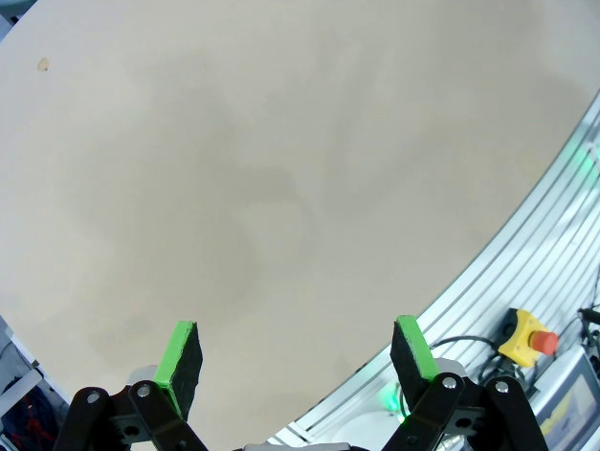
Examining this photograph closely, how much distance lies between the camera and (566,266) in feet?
1.737

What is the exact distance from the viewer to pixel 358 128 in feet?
1.082

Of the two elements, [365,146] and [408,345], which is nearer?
[408,345]

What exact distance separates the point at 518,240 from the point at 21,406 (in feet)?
6.065

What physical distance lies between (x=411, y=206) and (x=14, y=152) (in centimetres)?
44.2

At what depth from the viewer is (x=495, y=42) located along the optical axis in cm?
33.8

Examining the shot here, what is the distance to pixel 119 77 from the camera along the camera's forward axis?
0.988 ft

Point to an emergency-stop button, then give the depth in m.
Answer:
(526, 340), 0.458 m

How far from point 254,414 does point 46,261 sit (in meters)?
0.284

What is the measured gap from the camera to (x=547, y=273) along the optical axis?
52.4 cm

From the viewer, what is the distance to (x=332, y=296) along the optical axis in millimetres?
340

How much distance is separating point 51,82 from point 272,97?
25.2cm

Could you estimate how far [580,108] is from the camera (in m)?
0.358

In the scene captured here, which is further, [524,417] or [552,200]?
[552,200]

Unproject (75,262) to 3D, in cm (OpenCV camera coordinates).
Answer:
(-23.6, 3.8, 31.1)

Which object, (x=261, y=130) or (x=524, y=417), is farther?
(x=261, y=130)

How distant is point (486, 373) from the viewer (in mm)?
512

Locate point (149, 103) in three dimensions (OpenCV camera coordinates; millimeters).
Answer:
(-148, -120, 307)
